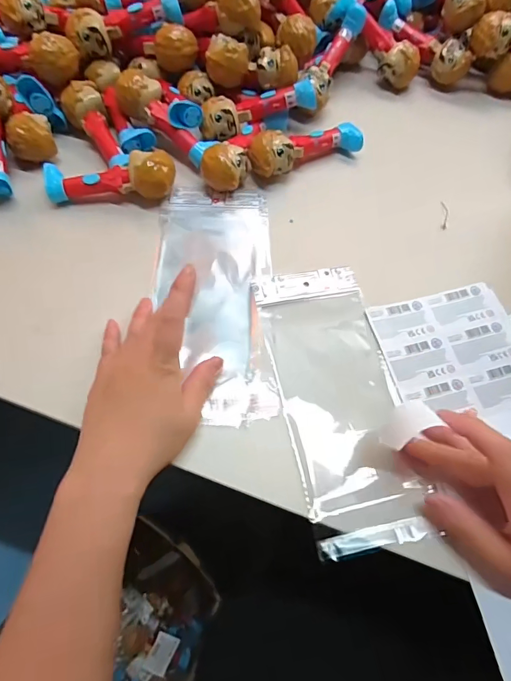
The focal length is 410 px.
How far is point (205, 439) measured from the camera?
0.323m

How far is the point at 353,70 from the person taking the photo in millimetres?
543

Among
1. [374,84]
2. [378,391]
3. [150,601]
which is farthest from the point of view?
[150,601]

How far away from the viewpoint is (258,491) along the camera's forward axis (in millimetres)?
312

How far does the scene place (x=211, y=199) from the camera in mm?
430

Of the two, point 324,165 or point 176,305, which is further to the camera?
point 324,165

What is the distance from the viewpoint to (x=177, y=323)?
1.003 ft

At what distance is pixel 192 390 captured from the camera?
1.047ft

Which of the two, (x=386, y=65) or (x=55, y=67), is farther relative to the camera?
(x=386, y=65)

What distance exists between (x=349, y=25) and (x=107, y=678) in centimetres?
65.5

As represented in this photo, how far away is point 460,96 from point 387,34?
4.62 inches

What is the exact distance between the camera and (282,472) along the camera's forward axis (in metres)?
0.319

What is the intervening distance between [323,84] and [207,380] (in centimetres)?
36.2

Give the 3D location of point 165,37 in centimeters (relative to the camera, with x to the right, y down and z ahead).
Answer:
(-9.4, -31.7, 43.5)

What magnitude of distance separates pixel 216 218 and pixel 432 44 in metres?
0.356

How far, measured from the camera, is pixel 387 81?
51.8 centimetres

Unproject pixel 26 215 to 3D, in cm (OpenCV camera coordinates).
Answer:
(-23.4, -12.7, 42.4)

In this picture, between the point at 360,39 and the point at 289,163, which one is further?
the point at 360,39

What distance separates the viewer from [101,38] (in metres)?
0.440

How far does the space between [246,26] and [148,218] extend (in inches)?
8.92

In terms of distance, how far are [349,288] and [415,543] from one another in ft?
0.714

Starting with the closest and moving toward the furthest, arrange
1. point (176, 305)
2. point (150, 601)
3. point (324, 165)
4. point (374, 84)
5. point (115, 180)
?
point (176, 305) < point (115, 180) < point (324, 165) < point (374, 84) < point (150, 601)

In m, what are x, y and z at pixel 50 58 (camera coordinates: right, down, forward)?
(-0.207, -0.286, 0.420)
